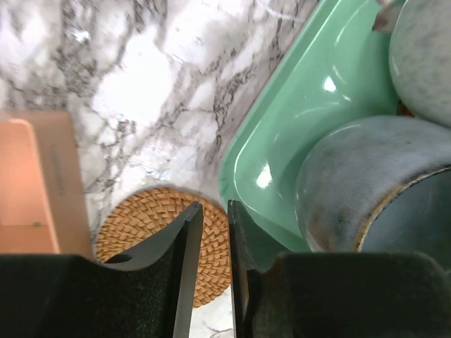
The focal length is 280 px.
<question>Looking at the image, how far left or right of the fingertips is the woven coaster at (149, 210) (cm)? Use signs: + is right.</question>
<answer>-5</answer>
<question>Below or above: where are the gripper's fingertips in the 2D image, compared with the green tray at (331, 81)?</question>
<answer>below</answer>
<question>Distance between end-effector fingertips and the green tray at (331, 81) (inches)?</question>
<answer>4</answer>
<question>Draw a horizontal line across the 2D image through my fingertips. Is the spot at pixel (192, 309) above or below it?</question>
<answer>below</answer>
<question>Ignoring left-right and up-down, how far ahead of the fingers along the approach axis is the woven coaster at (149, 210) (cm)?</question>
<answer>2</answer>
